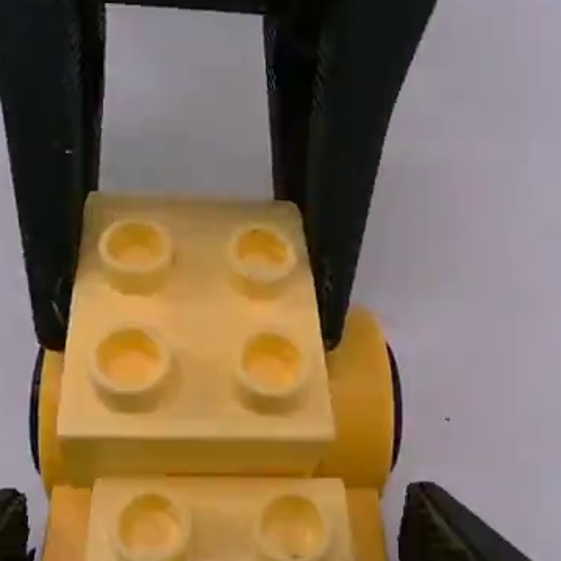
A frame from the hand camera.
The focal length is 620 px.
Within 1.8 cm, is the end effector aimed at the dark wheel at [397, 408]?
no

